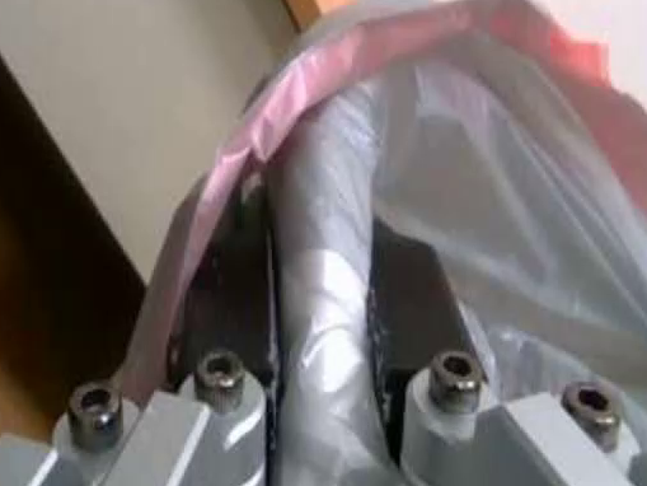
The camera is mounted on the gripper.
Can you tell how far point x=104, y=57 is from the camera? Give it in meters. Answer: 0.318 m.
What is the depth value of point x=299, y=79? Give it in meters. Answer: 0.126 m.
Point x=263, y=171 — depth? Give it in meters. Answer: 0.129 m.
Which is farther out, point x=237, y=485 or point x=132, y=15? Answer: Point x=132, y=15.
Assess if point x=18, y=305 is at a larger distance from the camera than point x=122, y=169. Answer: Yes.
